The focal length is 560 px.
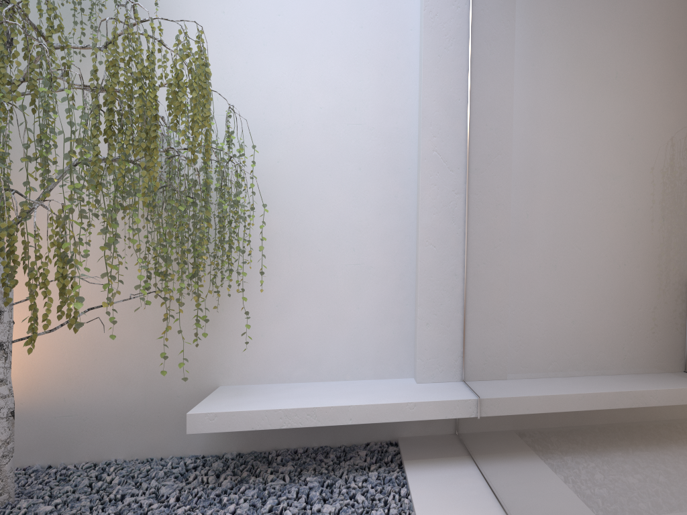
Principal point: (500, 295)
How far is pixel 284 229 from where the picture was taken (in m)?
3.46

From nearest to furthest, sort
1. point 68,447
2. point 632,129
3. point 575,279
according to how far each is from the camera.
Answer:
point 632,129 < point 575,279 < point 68,447

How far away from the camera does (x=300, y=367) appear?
352 centimetres

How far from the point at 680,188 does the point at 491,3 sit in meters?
2.23

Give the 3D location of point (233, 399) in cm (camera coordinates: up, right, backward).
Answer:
(-56, -144, -304)

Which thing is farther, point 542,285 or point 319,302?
point 319,302

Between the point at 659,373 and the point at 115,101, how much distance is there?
2.38m

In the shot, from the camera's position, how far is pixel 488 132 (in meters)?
2.95

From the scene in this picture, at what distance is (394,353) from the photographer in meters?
3.66

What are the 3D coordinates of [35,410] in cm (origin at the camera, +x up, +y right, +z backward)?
(-65, -262, -318)

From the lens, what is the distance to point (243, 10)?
11.0 ft

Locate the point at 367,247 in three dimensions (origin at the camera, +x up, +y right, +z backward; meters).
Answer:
(0.31, -0.86, -3.59)

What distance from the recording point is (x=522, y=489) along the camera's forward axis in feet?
7.42

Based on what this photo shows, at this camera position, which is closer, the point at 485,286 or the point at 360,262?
the point at 485,286

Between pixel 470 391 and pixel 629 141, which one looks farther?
pixel 470 391

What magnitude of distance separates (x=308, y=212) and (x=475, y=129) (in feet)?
3.76

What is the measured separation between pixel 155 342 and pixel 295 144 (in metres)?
1.42

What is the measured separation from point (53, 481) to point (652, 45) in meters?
3.50

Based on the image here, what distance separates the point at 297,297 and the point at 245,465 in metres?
1.01

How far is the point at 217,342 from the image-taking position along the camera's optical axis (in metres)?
3.39

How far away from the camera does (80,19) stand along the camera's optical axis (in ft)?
10.3

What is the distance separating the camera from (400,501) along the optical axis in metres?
2.76

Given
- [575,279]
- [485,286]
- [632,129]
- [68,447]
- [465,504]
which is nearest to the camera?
[632,129]
